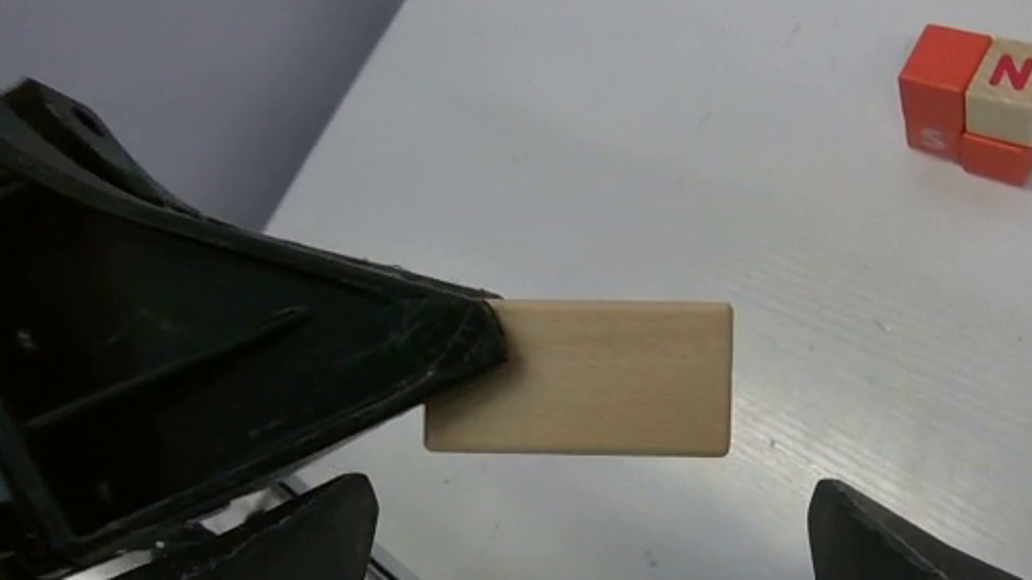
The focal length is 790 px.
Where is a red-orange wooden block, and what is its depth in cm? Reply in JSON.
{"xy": [946, 57], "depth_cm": 34.1}
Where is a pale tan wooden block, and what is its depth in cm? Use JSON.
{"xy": [603, 378], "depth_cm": 14.8}
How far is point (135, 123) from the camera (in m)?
0.535
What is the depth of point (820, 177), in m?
0.414
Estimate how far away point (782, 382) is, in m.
0.392
